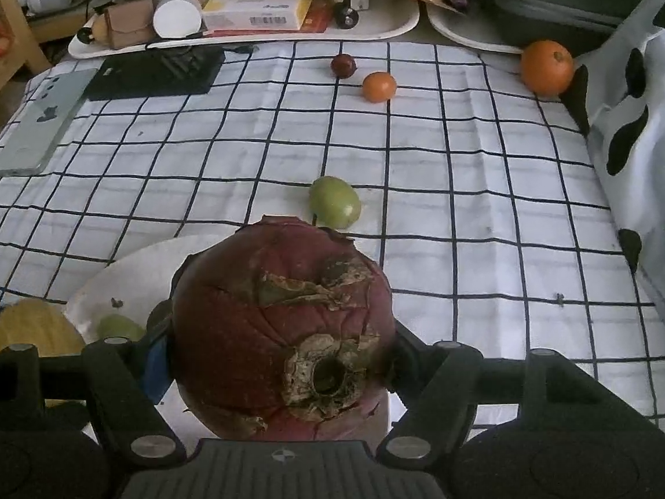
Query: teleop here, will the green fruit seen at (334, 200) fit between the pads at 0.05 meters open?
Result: Yes.
